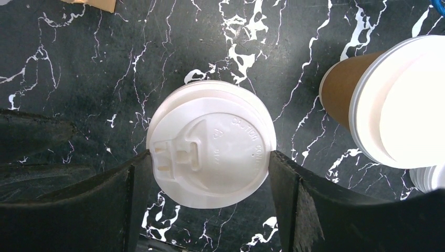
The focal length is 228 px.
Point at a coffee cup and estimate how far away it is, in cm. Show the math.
Location: (220, 136)
Endpoints: (195, 82), (228, 205)
Span in the image = sqrt((228 - 195)^2 + (205 - 82)^2) = 127 px
Real span ≈ 8.4 cm
Distance from the camera = focal length * real span / span in the image = 228 * 8.4 / 127 = 15.1 cm
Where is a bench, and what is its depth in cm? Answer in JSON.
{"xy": [78, 63], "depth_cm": 22.2}
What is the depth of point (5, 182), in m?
0.104
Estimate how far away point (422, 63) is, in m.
0.128
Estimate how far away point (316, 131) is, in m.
0.250
